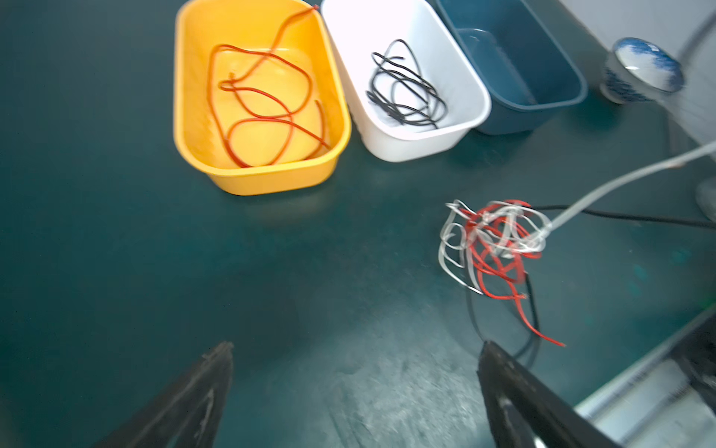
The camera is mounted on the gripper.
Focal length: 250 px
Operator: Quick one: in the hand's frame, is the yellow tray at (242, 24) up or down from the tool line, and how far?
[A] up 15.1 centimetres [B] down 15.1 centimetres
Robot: [A]
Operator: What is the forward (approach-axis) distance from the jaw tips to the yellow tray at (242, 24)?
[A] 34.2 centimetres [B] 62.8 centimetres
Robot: [A]
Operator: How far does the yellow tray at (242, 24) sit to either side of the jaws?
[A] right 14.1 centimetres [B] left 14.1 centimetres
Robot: [B]
